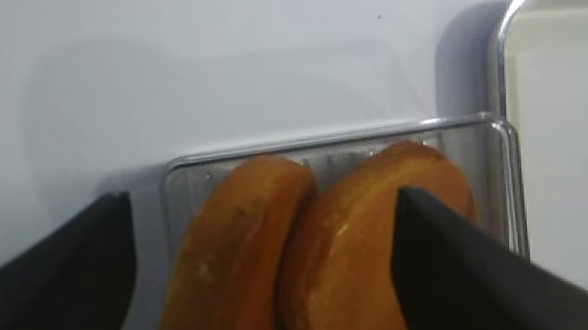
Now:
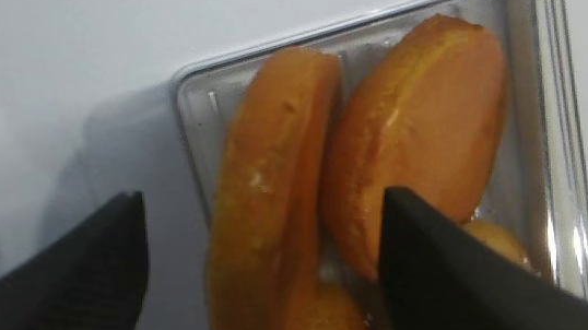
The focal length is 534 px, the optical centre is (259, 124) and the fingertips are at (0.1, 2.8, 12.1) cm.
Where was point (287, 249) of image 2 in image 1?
out of view
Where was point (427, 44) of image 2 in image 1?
[385, 169]
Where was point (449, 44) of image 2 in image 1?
[406, 171]
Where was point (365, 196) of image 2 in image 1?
[312, 295]
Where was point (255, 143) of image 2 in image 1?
[207, 239]
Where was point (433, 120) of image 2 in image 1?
[386, 234]
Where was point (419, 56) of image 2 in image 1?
[374, 178]
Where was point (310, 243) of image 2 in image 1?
out of view
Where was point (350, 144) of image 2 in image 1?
[304, 246]
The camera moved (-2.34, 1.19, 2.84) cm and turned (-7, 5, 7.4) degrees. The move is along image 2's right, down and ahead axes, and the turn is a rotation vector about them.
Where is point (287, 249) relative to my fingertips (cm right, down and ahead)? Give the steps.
Match in image 1: out of view, so can't triangulate
Estimated depth ≈ 13.1 cm
Right of the camera = (x − centre x) × depth ÷ focal length = (287 − 259) × 13.1 ÷ 534 = 0.7 cm
Down from the camera = (y − centre y) × depth ÷ focal length = (249 − 124) × 13.1 ÷ 534 = 3.1 cm
From the fingertips = (right, down, depth) − fingertips = (0.7, 3.1, 13.1) − (0.1, 2.8, 12.1) = (0.6, 0.3, 1.0) cm
If I closed now, would that point be between the fingertips? maybe
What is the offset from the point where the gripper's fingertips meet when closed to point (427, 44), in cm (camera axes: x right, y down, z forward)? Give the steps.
Match in image 1: (385, 169)
Lens distortion: small
Without the rotation = (385, 169) rotated by (7, -5, -7.4) degrees = (337, 90)
Disparity in x = 337 − 427 = -90 px
Pixels from centre = 337 − 259 = 78 px
Depth = (focal length × move right − pixels from centre × move ahead) ÷ disparity = (534 × (-2.34) − 78 × 2.84) ÷ (-90) = (-1249.56 − 221.52) ÷ (-90) = -1471.08 ÷ (-90) = 16.3 cm
Right of the camera = (x − centre x) × depth ÷ focal length = (427 − 259) × 16.3 ÷ 534 = 5.1 cm
Down from the camera = (y − centre y) × depth ÷ focal length = (44 − 124) × 16.3 ÷ 534 = -2.4 cm
From the fingertips = (right, down, depth) − fingertips = (5.1, -2.4, 16.3) − (0.1, 2.8, 12.1) = (5.0, -5.2, 4.2) cm
If I closed now, would that point be between the fingertips? no
